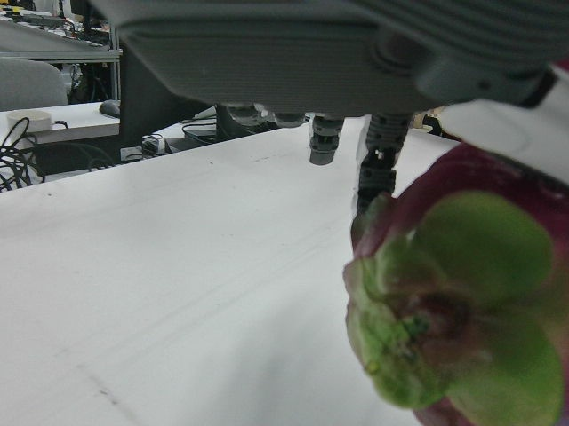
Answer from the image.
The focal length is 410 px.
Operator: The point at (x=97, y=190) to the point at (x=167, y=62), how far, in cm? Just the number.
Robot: 61.7
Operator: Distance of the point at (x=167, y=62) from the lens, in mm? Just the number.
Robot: 85
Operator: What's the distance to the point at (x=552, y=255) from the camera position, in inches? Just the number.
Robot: 4.1
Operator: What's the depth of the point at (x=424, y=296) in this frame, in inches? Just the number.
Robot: 4.5
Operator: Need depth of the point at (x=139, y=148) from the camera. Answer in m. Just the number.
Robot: 0.925
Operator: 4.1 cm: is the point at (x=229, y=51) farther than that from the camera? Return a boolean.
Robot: True
